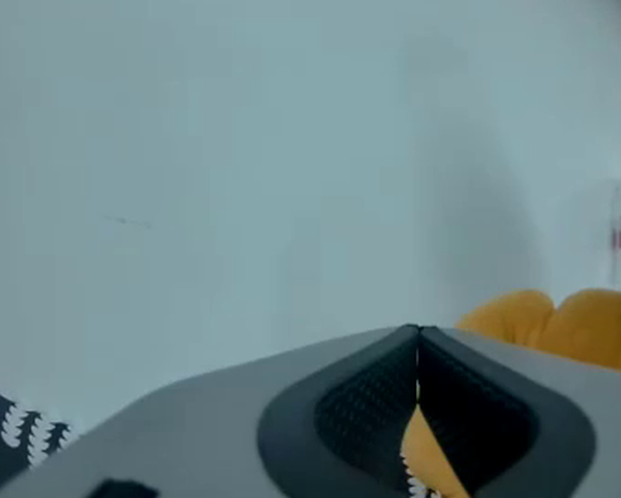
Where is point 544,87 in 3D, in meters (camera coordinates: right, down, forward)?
(0.577, -0.411, 0.464)

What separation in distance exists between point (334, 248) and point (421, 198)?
17.7 centimetres

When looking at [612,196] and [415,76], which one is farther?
[612,196]

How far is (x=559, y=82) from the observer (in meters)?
0.466

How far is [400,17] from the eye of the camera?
0.429 meters

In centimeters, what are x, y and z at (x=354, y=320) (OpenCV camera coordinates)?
(6.9, 11.8, 46.5)

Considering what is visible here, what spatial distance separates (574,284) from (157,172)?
36.22 inches

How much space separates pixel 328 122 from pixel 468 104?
0.301m

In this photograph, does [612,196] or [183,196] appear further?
[612,196]

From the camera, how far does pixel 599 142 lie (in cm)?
49.2

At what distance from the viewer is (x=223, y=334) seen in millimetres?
452

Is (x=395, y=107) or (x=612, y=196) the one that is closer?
(x=395, y=107)

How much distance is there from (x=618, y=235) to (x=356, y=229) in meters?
0.775

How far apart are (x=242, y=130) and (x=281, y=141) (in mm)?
63

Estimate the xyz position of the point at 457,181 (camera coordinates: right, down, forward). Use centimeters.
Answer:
(27.3, -12.4, 46.4)

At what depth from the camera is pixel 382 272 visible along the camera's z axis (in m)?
0.464

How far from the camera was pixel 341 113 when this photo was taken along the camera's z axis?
43.9cm

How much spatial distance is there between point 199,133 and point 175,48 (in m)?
0.162

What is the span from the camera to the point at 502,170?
46.9 centimetres

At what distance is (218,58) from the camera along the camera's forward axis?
1.371ft

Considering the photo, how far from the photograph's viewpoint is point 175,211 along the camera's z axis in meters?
0.434
